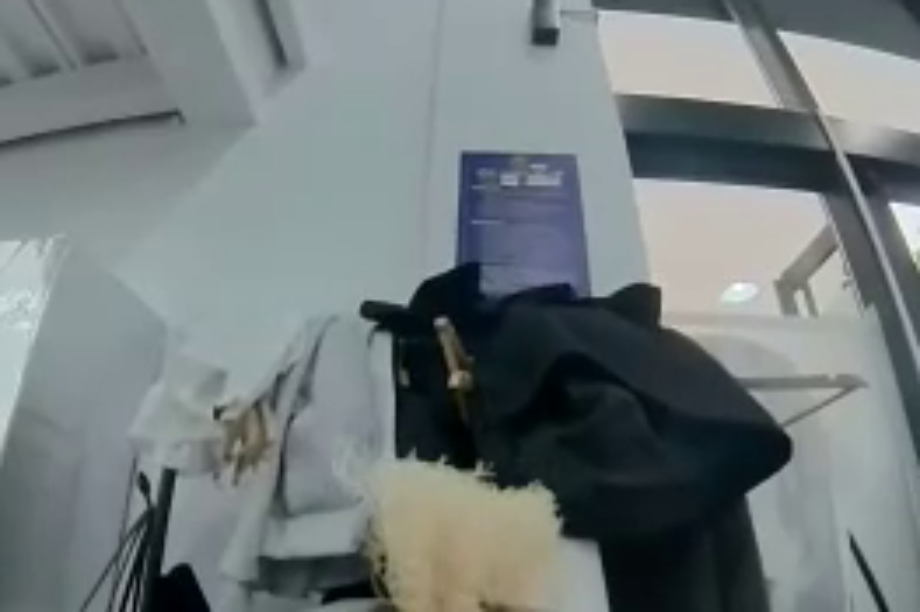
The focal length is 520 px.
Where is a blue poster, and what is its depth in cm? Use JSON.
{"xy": [519, 208], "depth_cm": 124.7}
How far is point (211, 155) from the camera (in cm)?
140.6
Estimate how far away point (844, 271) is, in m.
1.67
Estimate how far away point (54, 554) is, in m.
0.75
